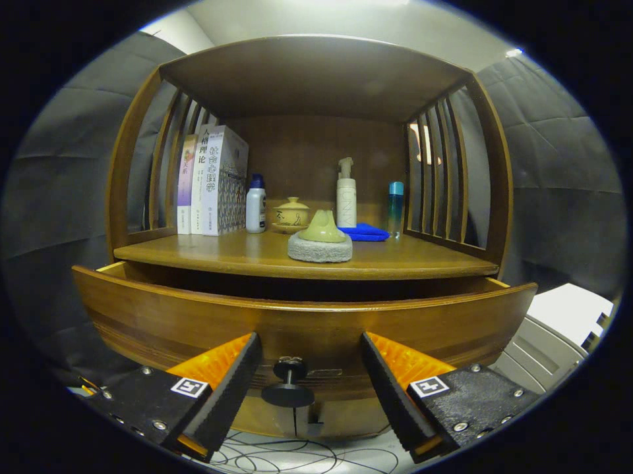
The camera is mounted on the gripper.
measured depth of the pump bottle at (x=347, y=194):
45.0 centimetres
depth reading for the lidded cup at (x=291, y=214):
42.0 centimetres
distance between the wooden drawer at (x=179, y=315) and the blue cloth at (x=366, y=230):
33.2 centimetres
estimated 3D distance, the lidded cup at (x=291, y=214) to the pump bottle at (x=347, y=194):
13.0 centimetres
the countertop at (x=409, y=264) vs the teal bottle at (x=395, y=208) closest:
the countertop
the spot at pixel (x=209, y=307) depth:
13.6 centimetres
